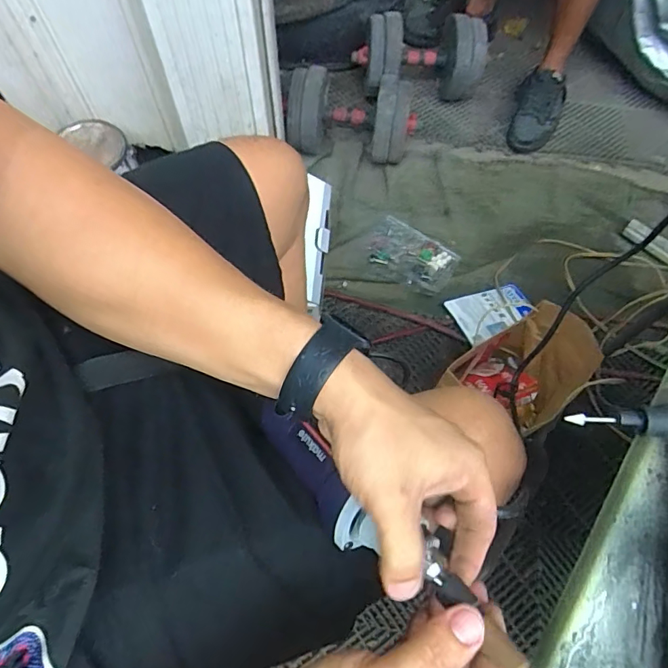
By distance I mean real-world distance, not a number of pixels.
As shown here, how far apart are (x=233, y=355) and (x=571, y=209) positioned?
1.187 m

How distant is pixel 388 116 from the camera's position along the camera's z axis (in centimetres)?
112.3

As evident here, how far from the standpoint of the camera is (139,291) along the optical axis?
28.3 cm

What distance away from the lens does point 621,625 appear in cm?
27.3

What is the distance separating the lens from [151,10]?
2.491 ft

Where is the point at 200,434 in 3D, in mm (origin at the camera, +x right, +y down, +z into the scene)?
(-99, 75, 354)

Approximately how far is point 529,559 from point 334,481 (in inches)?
27.46

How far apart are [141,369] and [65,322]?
7.2 centimetres

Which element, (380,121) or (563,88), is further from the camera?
(563,88)

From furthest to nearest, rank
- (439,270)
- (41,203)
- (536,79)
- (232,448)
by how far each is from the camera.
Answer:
(536,79) → (439,270) → (232,448) → (41,203)

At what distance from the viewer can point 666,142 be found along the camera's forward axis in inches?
52.15

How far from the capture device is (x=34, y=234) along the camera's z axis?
27.4 centimetres

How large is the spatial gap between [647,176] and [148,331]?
1.455 metres

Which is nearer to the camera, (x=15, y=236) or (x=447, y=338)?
(x=15, y=236)

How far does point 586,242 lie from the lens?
1.183m

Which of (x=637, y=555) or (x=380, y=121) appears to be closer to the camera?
(x=637, y=555)

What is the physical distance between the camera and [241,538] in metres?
0.313

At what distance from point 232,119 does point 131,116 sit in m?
0.249

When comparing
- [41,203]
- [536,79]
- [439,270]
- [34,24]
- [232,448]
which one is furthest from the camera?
[536,79]

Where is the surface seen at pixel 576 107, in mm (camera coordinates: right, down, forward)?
(684, -638, 1367)

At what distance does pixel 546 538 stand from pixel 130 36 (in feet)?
3.838

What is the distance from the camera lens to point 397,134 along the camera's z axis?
115.6cm

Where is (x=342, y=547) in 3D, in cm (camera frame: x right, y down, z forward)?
(0.5, 13.7, 30.5)
